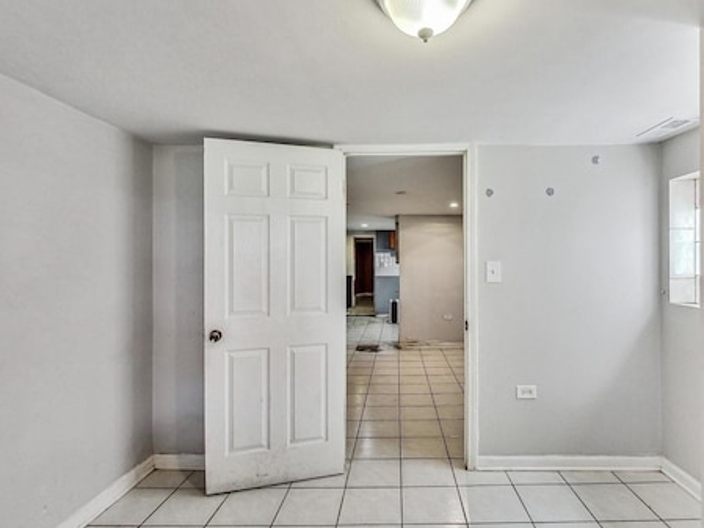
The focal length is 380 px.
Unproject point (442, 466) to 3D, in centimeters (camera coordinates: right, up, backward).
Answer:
(64, -138, -246)

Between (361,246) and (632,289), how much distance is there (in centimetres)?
950

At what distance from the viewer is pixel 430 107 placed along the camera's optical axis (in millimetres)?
1916

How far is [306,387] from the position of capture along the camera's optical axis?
2.45 meters

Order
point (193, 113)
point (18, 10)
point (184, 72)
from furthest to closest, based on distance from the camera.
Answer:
point (193, 113) → point (184, 72) → point (18, 10)

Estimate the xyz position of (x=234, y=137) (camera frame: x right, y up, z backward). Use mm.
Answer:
(-700, 778, -2485)

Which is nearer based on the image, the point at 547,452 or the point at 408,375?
the point at 547,452

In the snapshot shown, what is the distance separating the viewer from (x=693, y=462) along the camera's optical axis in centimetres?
196

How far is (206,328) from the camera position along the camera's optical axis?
7.68 feet

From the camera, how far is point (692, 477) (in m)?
1.97

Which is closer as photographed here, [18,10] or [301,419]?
[18,10]

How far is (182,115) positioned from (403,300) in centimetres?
483

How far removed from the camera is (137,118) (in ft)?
7.36

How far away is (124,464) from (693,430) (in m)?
3.41

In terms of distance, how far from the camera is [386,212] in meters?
6.25

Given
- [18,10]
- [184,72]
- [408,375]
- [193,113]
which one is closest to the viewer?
[18,10]

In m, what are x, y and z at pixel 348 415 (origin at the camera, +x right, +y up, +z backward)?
(0.00, -1.41, -3.45)

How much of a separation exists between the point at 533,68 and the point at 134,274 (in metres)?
2.48

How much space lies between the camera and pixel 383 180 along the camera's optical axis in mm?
3943

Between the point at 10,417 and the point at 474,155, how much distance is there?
2.73 meters

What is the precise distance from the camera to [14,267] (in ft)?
6.02

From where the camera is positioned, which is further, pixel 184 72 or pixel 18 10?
pixel 184 72

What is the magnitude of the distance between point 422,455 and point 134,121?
9.14 feet
